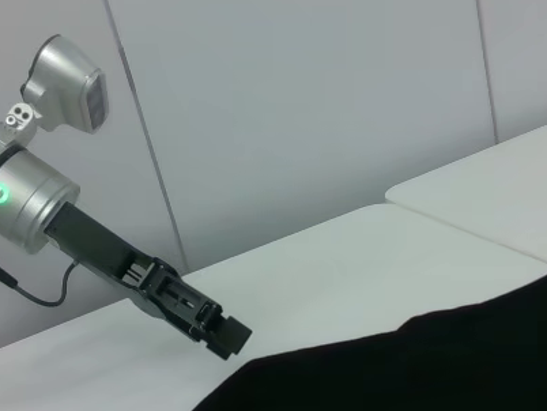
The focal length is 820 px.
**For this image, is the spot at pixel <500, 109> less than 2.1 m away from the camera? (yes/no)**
yes

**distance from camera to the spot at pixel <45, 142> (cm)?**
82.2 cm

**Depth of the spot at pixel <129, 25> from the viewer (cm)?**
81.2 cm

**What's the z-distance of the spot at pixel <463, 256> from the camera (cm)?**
70.3 cm

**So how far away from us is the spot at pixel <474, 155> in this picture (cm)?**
93.3 cm

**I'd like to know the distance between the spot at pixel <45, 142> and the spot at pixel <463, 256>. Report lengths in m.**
0.420 m

